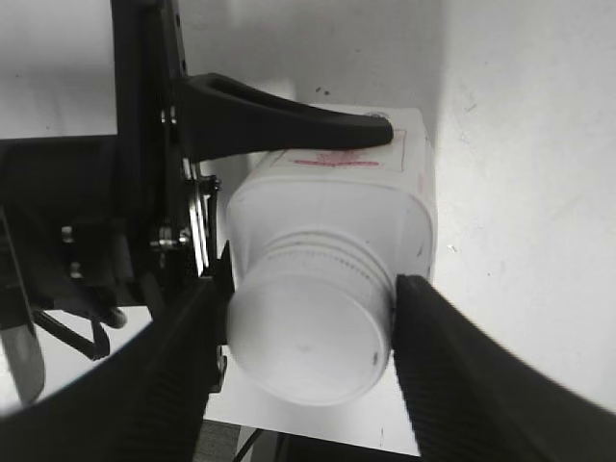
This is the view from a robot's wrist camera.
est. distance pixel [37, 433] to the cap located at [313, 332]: 6 cm
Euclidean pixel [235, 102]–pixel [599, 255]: 17 cm
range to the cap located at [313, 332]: 11 cm
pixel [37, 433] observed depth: 6 cm
